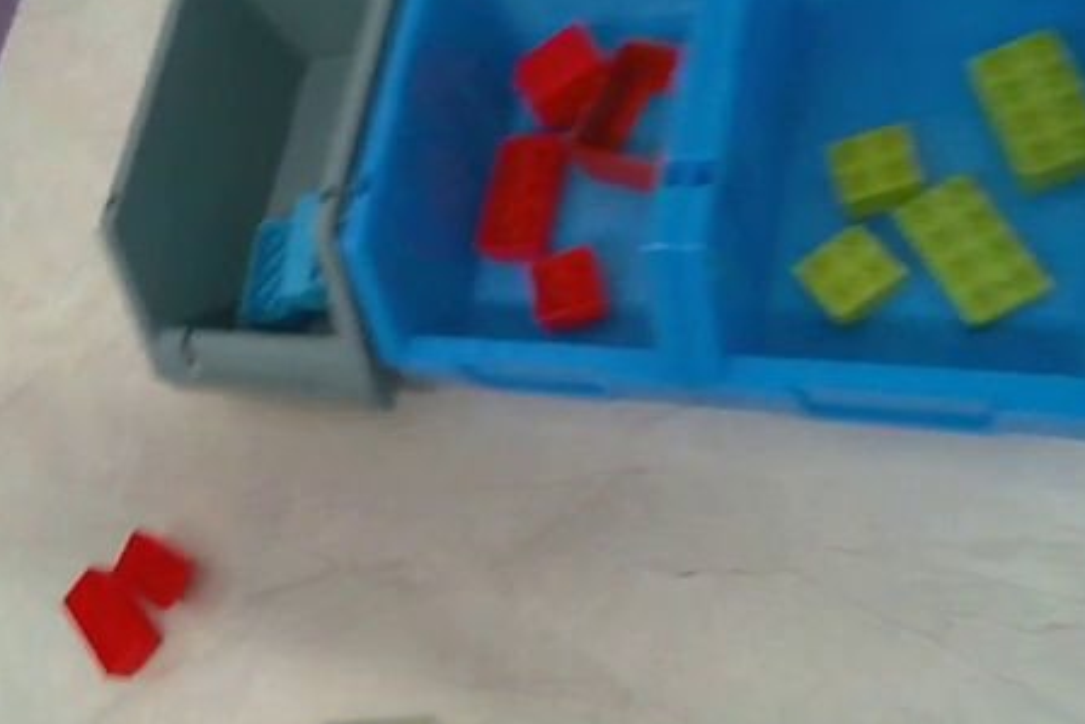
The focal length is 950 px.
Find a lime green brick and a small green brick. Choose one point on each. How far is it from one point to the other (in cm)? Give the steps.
Lime green brick: pixel (953, 223), depth ≈ 40.2 cm
Small green brick: pixel (848, 277), depth ≈ 40.7 cm
Gap across the image ≈ 4.8 cm
Depth gap = 40.7 - 40.2 = 0.5 cm
Distance = √(gap across the image² + depth gap²) = √(4.8² + 0.5²) = 4.8 cm
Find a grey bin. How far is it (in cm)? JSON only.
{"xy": [248, 122], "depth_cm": 58.2}
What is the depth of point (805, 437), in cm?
42.1
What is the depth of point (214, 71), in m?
0.55
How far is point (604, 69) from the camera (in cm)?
48.6
